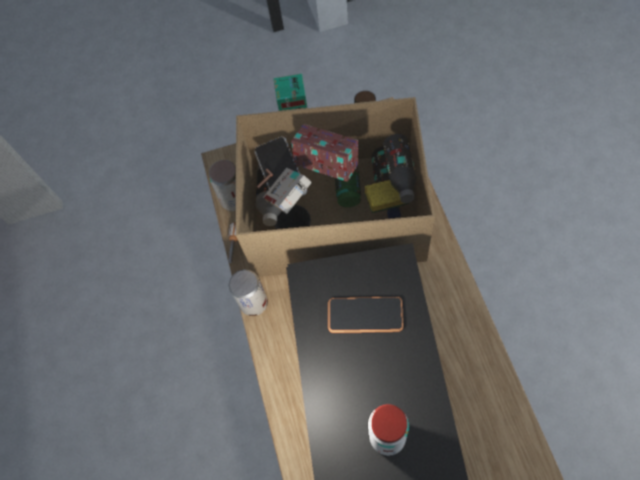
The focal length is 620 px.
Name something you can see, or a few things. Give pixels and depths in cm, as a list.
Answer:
- sponge (382, 196): 135.8 cm
- box (325, 152): 130.3 cm

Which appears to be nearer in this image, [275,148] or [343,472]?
[343,472]

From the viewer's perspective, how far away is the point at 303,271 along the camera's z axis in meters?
1.256

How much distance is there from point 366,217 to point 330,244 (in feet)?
0.671

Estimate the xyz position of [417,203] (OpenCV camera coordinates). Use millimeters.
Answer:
(233, -87, 1474)

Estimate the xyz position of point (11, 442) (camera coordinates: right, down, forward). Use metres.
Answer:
(-1.133, 0.743, 2.267)

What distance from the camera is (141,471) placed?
2183 mm

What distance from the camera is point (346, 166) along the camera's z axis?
1306mm

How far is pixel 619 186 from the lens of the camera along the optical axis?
2.511 m

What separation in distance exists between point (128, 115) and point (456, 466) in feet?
7.713

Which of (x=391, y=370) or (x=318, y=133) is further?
(x=318, y=133)

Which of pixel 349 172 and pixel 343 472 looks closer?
pixel 343 472

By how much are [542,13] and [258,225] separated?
2.153m

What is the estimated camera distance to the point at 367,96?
4.848 ft

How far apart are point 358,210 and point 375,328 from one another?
394mm

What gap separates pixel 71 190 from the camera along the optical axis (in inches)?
107.47

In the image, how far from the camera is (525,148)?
2.626 meters

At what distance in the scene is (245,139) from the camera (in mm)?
1455
